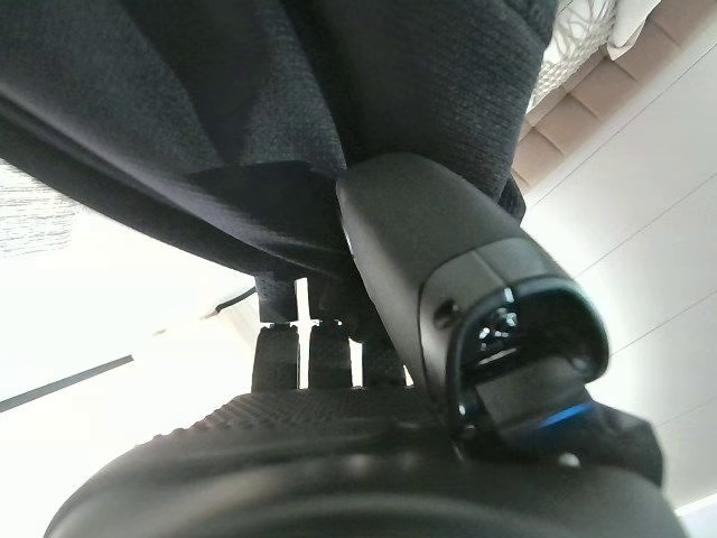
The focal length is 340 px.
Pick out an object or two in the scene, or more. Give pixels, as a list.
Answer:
- dark cloth [281, 124]

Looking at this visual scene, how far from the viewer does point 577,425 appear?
47 mm
